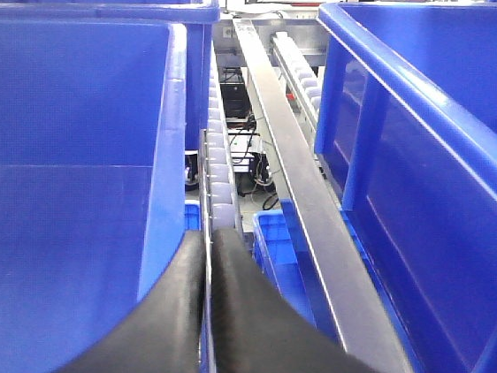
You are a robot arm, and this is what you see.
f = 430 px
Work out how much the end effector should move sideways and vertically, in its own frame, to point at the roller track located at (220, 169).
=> Move 0.7 inches to the right and 5.3 inches down.
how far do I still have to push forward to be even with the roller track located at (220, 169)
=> The roller track located at (220, 169): 14.2 inches.
